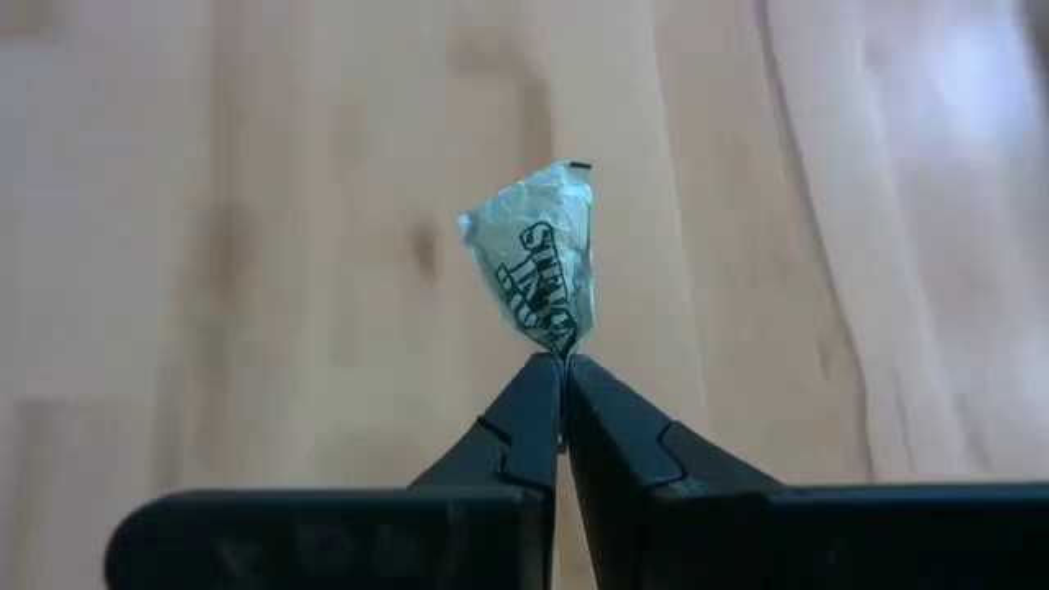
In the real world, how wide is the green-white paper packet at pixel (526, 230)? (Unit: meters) The breadth of the green-white paper packet at pixel (526, 230) is about 0.023 m.
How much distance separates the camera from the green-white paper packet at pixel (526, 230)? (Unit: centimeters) From the viewpoint of this photo, the green-white paper packet at pixel (526, 230) is 10.6 cm away.
